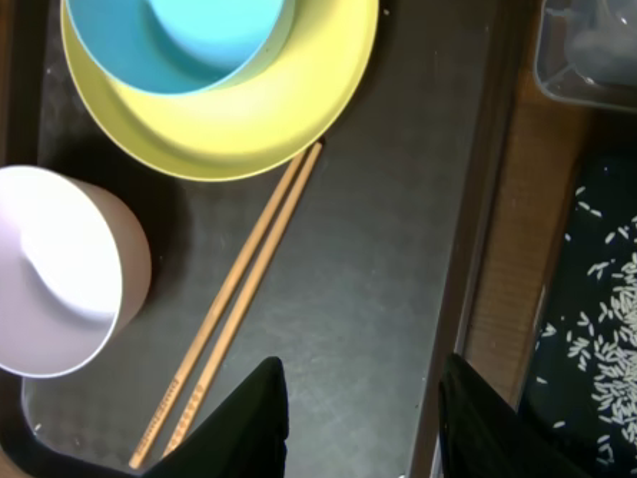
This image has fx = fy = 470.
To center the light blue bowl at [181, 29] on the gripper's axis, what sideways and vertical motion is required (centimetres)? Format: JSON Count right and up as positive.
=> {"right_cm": -10, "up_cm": 6}
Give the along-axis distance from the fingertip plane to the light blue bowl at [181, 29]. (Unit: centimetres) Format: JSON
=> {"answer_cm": 22}
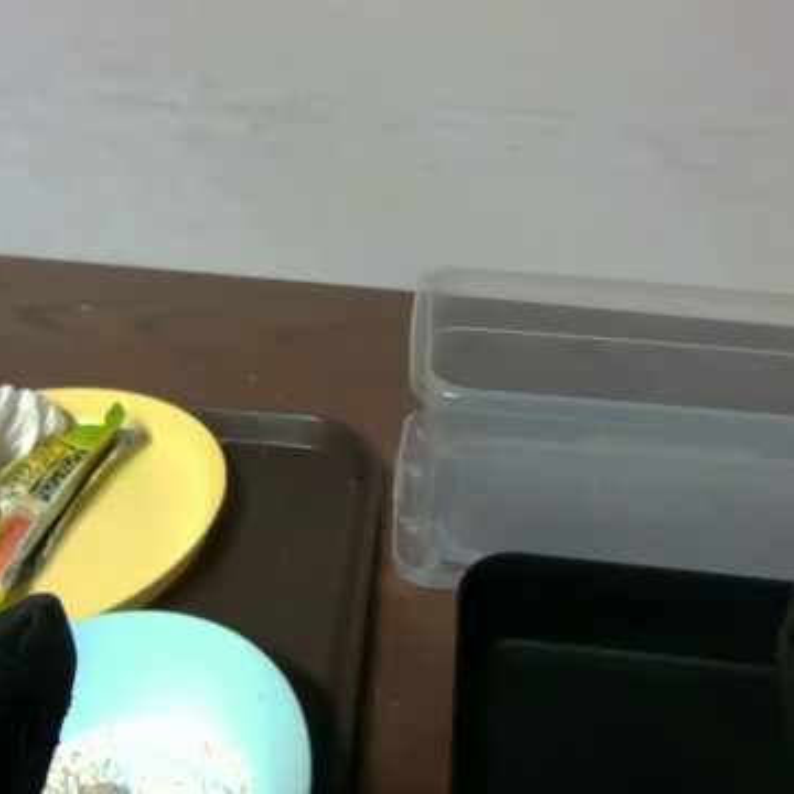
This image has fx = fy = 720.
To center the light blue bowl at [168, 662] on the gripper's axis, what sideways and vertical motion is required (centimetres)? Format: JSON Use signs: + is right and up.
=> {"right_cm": -8, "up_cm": -11}
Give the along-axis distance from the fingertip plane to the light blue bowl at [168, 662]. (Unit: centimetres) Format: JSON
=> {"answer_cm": 11}
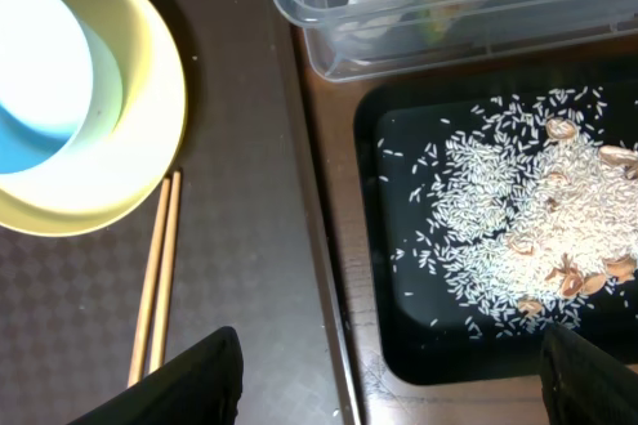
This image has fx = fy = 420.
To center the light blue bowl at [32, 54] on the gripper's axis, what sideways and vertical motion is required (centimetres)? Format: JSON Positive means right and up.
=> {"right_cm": -25, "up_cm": 5}
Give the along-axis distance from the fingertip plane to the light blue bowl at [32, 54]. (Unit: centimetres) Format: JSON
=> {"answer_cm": 24}
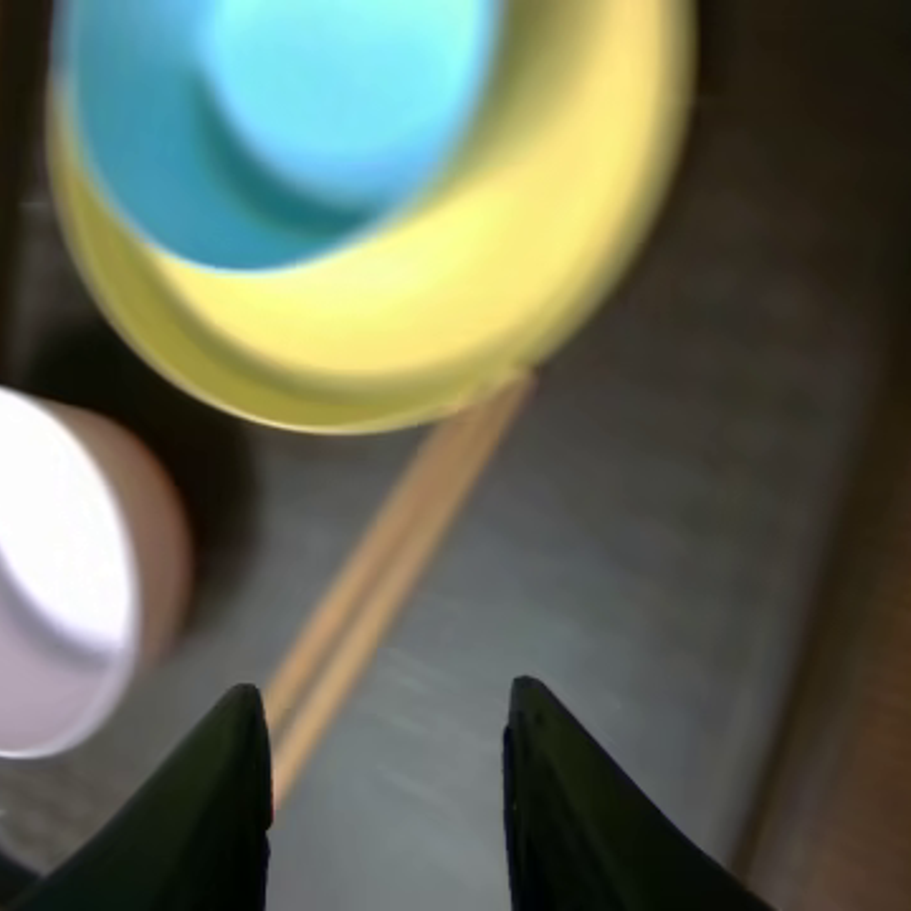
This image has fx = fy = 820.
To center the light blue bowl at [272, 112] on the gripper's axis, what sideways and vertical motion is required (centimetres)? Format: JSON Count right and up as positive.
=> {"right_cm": -3, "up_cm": 6}
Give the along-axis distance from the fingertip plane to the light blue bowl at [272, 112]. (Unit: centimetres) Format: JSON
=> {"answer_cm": 20}
